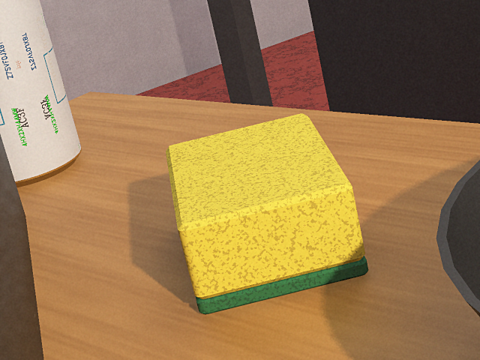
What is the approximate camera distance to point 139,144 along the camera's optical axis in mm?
636

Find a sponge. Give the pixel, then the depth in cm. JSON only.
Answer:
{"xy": [263, 214], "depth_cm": 40.3}

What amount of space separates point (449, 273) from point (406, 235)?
0.137 m

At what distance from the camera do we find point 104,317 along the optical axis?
16.99 inches

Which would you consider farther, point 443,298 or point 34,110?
point 34,110

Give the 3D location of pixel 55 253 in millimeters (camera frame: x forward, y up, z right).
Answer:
(505, -34, -85)

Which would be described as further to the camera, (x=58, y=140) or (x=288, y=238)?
(x=58, y=140)

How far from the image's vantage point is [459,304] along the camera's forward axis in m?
0.380

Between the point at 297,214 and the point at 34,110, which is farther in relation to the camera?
the point at 34,110

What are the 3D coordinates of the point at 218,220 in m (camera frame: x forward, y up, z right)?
(0.402, -0.015, -0.008)

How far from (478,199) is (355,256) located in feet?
0.214

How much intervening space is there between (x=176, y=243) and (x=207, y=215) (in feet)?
0.273

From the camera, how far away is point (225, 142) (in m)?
0.482

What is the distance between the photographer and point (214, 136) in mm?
493

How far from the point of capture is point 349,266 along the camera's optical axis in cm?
41.4

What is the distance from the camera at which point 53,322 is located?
438mm

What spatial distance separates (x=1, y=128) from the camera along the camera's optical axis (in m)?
0.594

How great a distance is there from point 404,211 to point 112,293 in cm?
12.7
